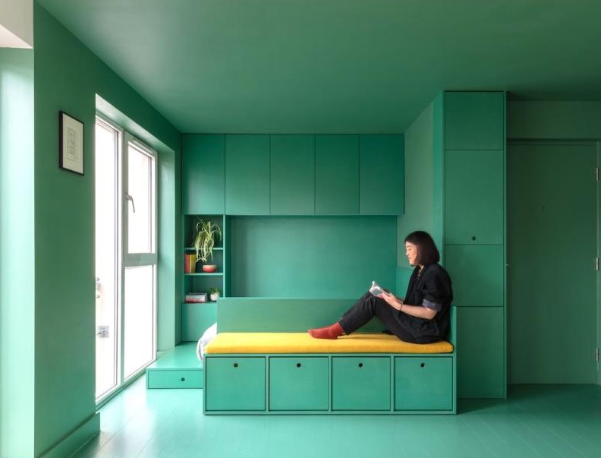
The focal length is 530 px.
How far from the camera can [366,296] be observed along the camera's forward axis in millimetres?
4181

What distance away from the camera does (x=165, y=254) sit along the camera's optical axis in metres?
5.79

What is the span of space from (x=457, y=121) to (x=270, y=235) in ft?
9.23

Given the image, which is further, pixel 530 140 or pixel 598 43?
pixel 530 140

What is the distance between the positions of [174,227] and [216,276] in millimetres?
870

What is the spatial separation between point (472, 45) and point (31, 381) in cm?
325

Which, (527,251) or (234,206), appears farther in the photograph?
(234,206)

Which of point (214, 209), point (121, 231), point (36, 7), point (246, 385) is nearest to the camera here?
point (36, 7)

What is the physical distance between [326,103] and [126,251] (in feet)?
7.29

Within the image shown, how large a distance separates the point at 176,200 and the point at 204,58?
2433mm

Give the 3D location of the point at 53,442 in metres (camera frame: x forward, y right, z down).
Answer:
(3.06, -1.40, 1.21)

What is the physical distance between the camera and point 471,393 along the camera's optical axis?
431 cm

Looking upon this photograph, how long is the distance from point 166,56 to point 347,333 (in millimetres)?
2422

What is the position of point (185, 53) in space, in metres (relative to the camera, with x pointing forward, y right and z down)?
(3.62, -0.76, -1.17)

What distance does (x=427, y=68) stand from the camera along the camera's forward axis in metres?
3.84

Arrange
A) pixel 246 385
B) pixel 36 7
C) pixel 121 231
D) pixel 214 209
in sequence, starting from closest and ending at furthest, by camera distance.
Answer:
pixel 36 7 < pixel 246 385 < pixel 121 231 < pixel 214 209

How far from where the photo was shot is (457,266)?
4.34 meters

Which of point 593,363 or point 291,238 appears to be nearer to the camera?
point 593,363

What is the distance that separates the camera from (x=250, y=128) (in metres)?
5.84

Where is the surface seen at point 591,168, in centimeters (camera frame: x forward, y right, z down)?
(484, 270, -56)

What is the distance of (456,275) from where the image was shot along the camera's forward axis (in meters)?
4.34

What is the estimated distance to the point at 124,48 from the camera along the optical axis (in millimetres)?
3573

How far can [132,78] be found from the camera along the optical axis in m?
4.21
